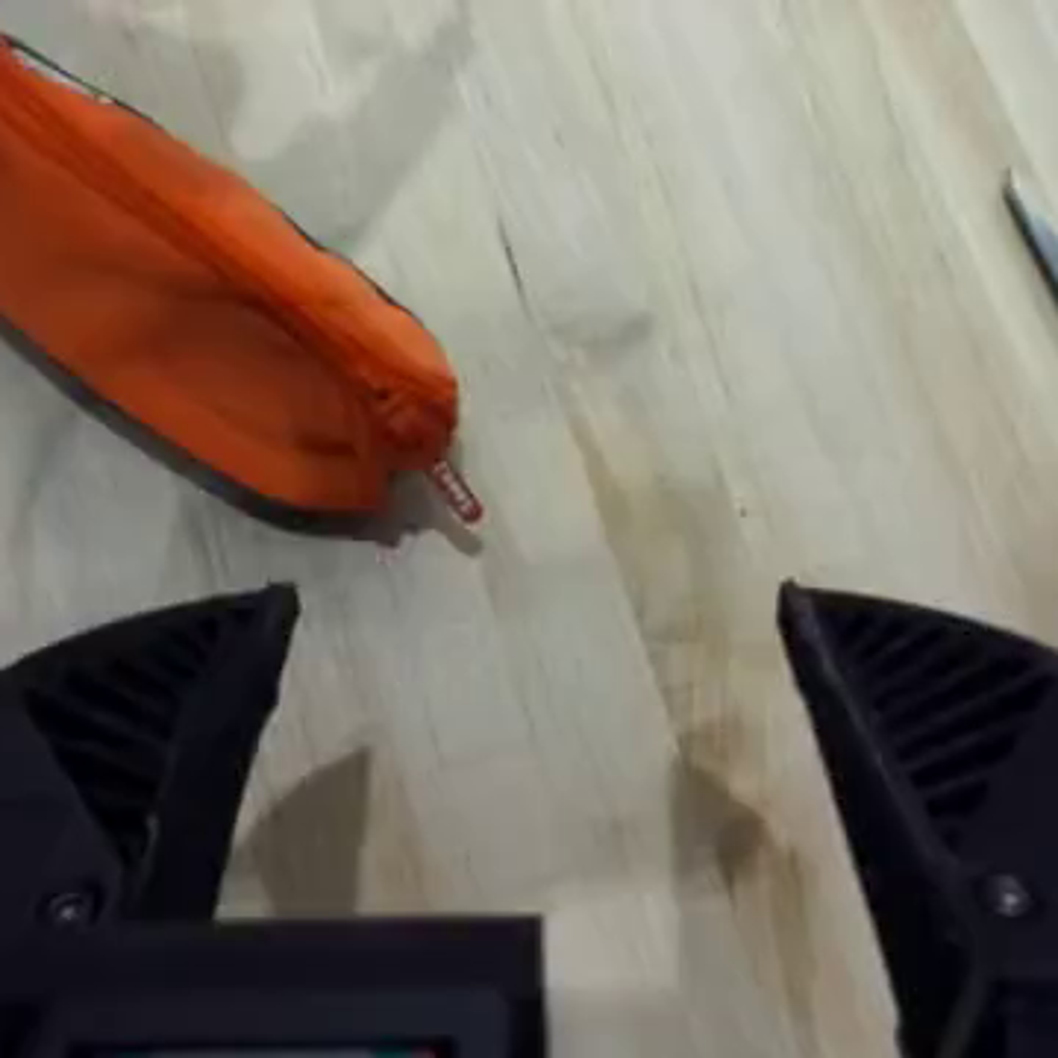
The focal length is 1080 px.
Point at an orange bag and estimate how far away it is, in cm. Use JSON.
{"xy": [127, 254], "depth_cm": 30.1}
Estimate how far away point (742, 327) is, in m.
0.410
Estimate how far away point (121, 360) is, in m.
0.327
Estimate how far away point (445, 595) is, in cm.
36.5
